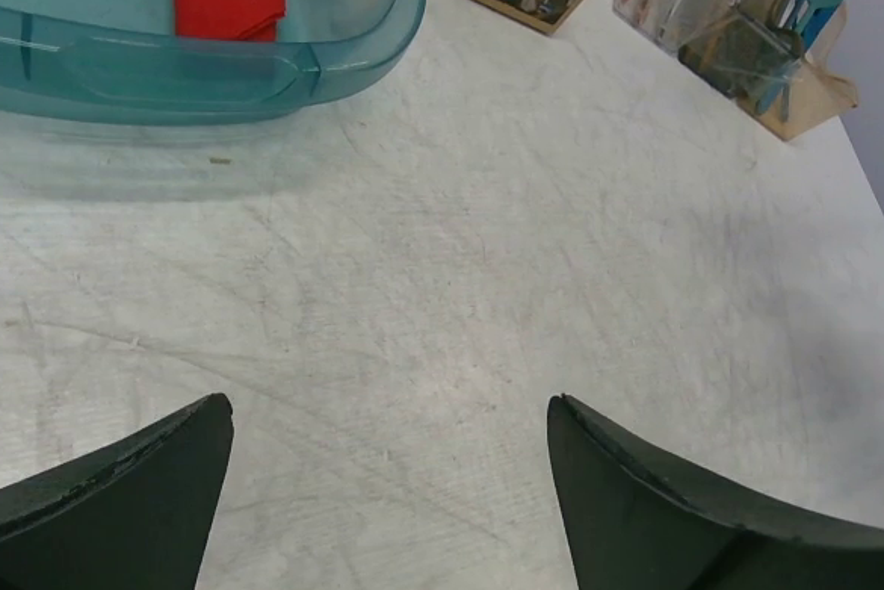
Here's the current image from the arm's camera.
<question>What about the teal plastic tub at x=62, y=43, within 25 cm of the jaw tips? Return a boolean.</question>
<answer>True</answer>
